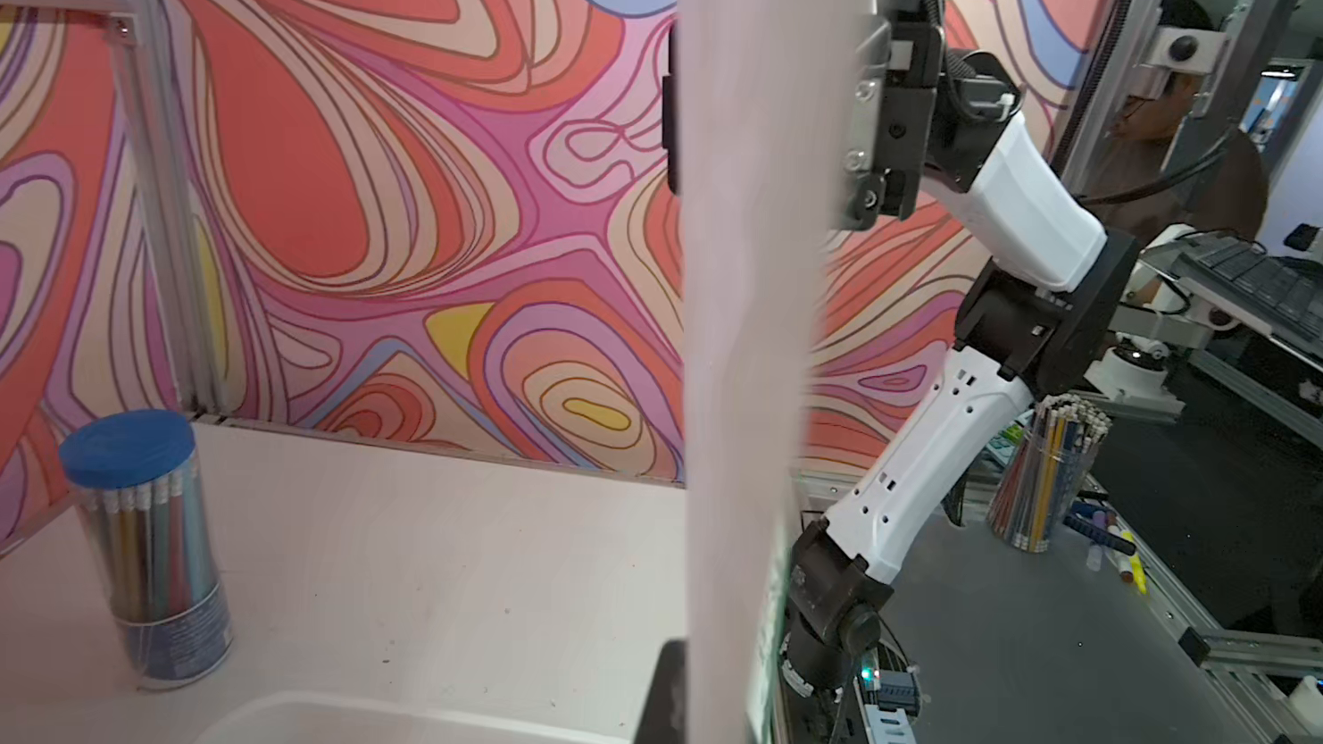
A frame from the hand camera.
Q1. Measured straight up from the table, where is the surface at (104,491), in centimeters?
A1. About 18.4 cm.

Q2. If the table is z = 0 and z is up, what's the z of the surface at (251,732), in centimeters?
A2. About 5.3 cm.

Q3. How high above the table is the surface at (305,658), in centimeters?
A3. About 0.0 cm.

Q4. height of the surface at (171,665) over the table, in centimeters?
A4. About 2.1 cm.

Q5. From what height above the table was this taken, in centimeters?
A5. About 49.2 cm.

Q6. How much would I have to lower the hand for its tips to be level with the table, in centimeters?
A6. About 40.7 cm.

